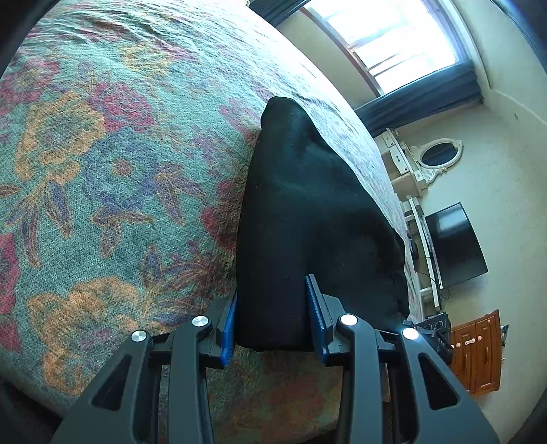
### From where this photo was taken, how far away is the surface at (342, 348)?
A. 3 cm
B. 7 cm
B.

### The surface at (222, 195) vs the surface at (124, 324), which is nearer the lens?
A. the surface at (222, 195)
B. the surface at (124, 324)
B.

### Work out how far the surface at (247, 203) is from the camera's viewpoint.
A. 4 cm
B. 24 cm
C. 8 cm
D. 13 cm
D.

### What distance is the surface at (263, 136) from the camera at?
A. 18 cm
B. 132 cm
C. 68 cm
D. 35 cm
A.

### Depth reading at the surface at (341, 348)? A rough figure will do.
7 cm.

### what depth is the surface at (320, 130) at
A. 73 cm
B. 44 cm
B.

